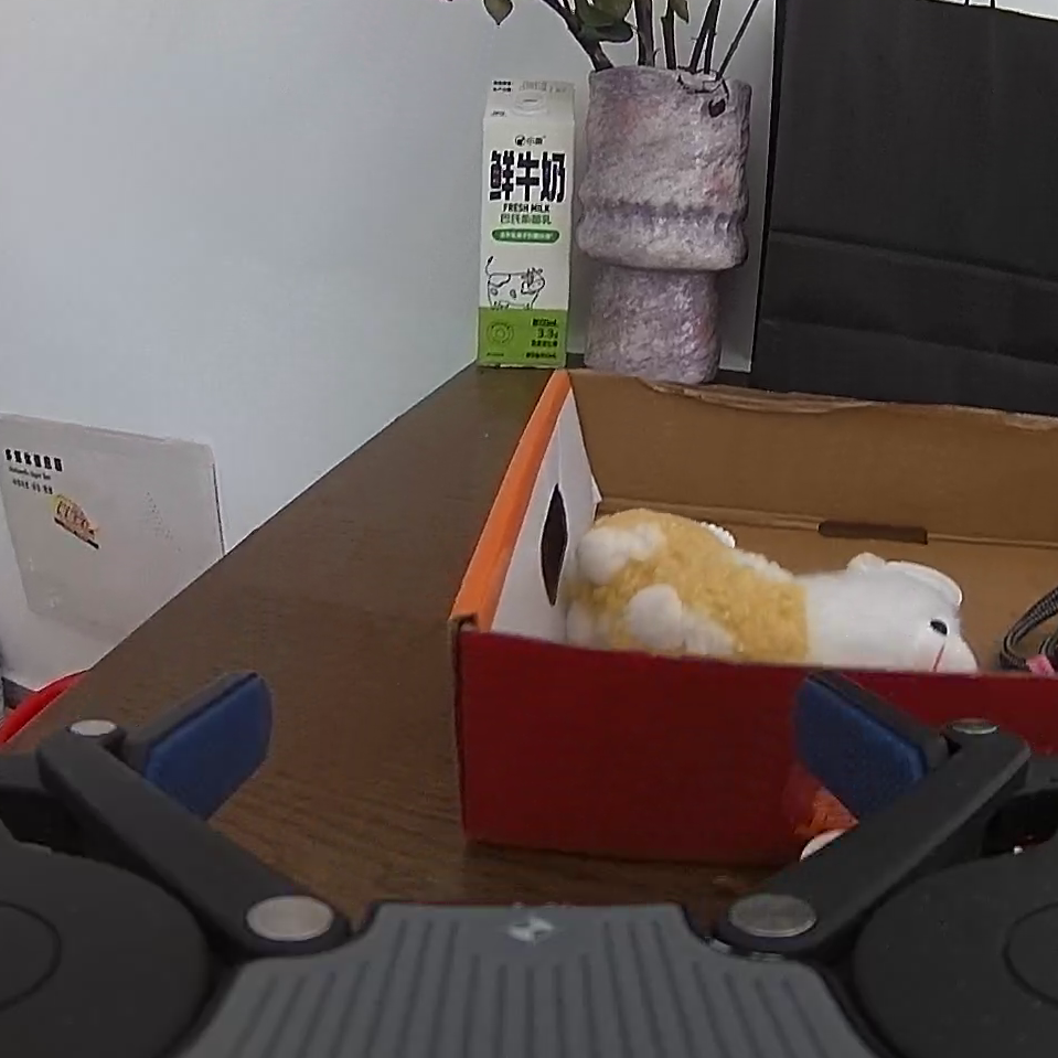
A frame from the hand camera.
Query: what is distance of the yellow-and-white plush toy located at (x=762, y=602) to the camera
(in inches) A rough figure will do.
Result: 9 inches from the camera.
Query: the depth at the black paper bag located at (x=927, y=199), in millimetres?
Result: 532 millimetres, roughly.
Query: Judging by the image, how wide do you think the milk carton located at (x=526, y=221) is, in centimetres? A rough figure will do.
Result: Close to 7 centimetres.
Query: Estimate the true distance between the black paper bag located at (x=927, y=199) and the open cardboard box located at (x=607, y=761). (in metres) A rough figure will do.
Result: Somewhere around 0.51 metres.
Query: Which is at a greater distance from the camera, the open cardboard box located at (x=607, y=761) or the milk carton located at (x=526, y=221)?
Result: The milk carton.
